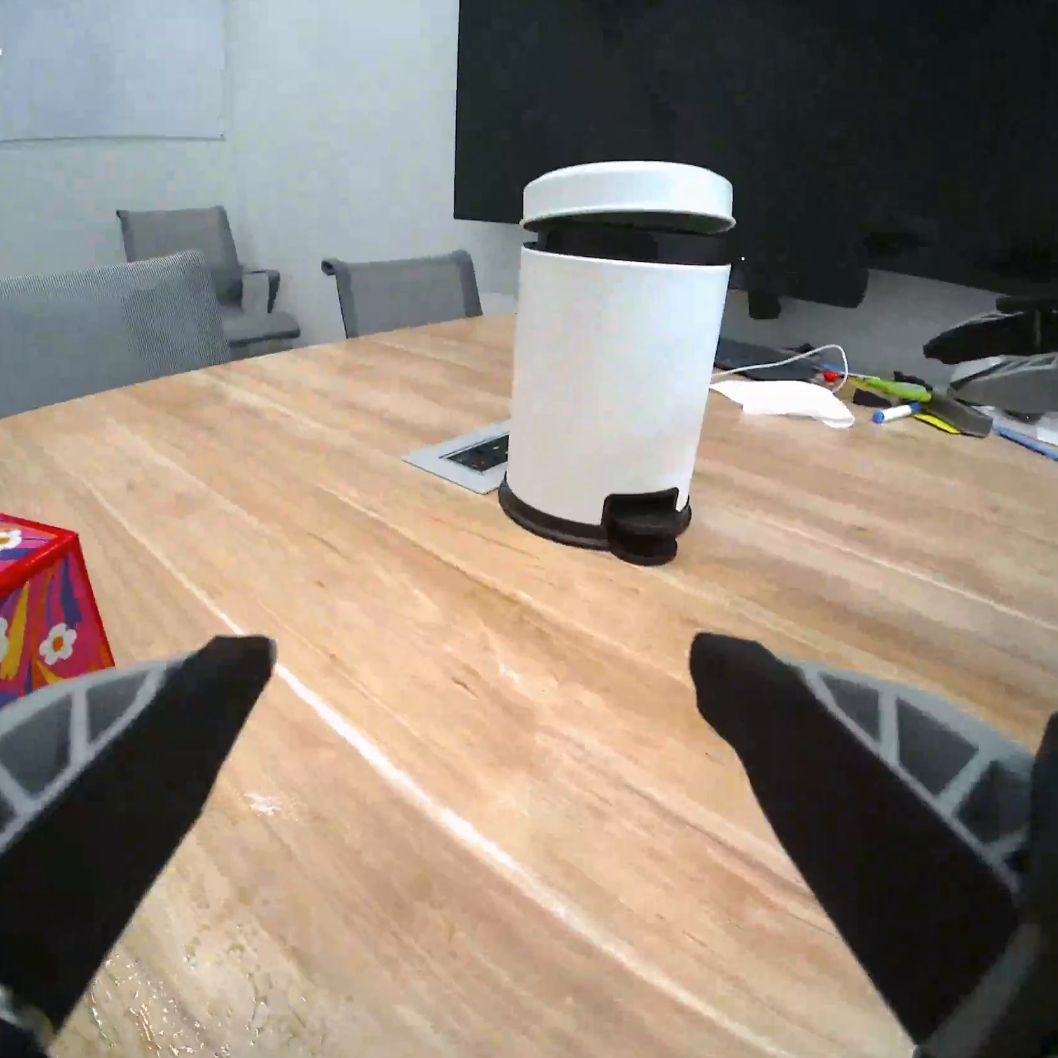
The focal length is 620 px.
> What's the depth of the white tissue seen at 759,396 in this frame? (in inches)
Looks like 36.0 in.
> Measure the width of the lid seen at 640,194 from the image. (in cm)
4.2 cm wide.
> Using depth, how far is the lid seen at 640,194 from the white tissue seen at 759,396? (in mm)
Just about 596 mm.
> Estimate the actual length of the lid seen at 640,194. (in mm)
Somewhere around 152 mm.
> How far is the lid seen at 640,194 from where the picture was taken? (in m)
Its depth is about 0.407 m.
